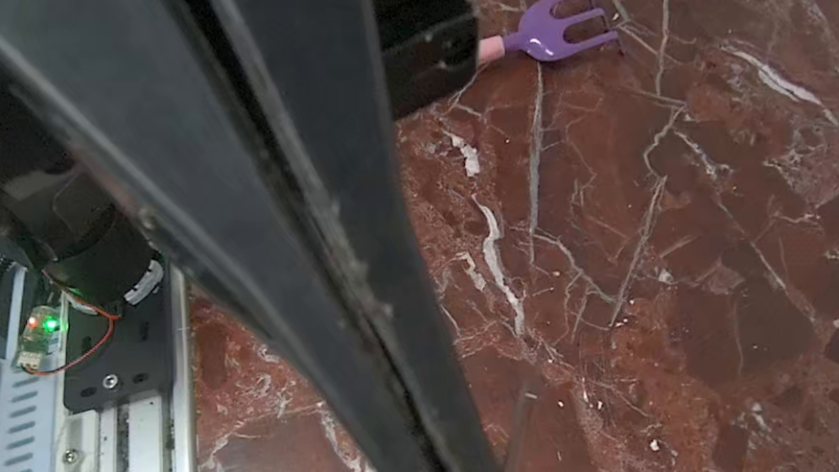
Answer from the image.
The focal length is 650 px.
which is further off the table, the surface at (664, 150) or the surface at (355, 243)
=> It's the surface at (355, 243).
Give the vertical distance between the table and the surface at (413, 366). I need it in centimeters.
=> It's 33.6 centimetres up.
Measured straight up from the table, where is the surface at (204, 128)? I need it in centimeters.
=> It's 35.3 centimetres up.
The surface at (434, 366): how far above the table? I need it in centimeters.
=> It's 33.5 centimetres up.
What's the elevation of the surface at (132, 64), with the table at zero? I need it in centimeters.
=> Its height is 35.8 centimetres.
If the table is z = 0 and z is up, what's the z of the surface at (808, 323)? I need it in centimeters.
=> It's 0.0 centimetres up.
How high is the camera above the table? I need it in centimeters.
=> The camera is at 40.1 centimetres.
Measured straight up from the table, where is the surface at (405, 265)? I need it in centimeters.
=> It's 34.2 centimetres up.
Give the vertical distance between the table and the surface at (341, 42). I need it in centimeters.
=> Its height is 35.4 centimetres.
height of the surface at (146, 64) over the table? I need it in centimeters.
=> It's 35.8 centimetres up.
